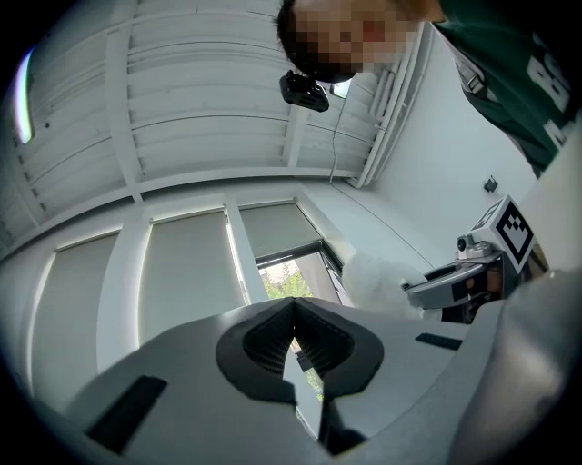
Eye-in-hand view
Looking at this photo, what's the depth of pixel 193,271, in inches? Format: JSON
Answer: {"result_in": 33}
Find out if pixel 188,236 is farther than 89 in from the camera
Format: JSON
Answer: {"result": false}
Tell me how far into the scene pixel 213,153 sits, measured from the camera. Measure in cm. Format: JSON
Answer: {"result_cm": 118}
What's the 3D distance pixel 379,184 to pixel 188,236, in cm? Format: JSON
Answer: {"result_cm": 281}
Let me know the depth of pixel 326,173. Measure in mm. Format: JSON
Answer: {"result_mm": 1762}
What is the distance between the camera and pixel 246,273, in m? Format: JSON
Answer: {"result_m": 0.73}
